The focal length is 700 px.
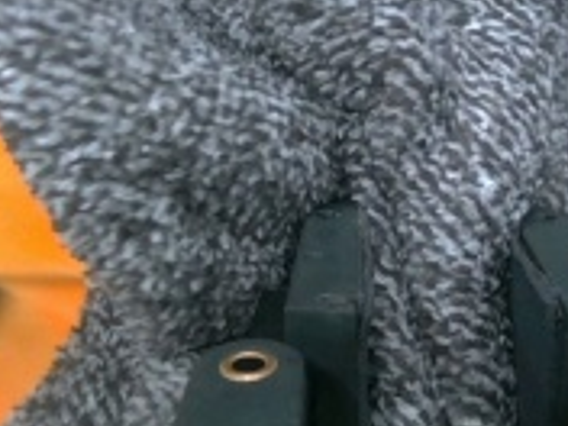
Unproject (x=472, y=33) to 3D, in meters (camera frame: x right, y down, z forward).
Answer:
(0.024, -0.023, 0.086)

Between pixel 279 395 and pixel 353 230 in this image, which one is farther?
pixel 353 230

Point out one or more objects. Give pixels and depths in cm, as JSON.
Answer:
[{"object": "nubby grey cloth", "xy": [366, 30], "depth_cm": 8.7}]

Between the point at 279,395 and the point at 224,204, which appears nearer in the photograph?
the point at 279,395

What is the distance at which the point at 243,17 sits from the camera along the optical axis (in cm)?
8.8

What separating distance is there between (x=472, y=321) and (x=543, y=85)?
3.1 centimetres

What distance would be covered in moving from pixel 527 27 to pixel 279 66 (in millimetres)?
32

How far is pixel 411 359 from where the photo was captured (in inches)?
3.13

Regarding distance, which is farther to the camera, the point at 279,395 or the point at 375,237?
the point at 375,237

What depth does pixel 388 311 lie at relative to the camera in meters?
0.082

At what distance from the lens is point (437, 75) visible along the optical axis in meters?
0.086

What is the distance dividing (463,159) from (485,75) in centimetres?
1.1

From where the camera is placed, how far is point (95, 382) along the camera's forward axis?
86 mm

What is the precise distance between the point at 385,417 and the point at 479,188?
29 millimetres

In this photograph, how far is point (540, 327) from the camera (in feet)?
0.236

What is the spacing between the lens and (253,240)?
0.087 metres

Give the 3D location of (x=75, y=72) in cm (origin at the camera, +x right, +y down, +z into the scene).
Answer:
(-2.2, -1.5, 7.7)

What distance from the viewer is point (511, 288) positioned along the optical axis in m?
0.082
